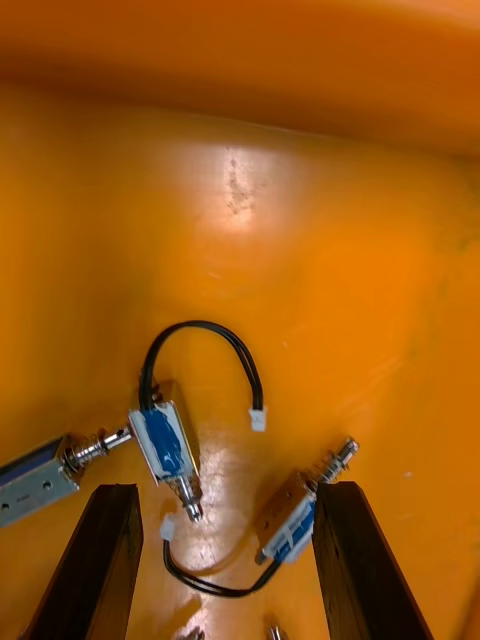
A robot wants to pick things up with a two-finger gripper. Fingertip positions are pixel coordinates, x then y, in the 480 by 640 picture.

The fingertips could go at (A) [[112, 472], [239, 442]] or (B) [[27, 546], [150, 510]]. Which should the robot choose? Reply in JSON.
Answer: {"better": "A", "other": "misses"}

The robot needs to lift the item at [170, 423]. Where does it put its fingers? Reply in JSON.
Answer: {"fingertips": [[118, 461], [226, 426]]}

